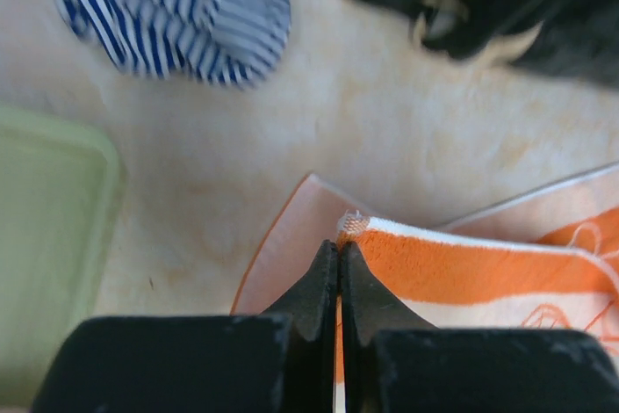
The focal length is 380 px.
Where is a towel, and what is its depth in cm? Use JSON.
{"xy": [581, 257], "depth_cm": 43.1}
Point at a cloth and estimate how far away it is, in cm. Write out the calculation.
Position in the image: (209, 34)
Edge pixels: (82, 39), (286, 39)
Apparent size = 286 - 82 = 204 px
True size ≈ 15.1 cm
Depth = focal length × true size / apparent size = 380 × 15.1 / 204 = 28.1 cm
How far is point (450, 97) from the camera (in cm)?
38.3
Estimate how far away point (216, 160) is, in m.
0.31
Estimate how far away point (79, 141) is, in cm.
27.7
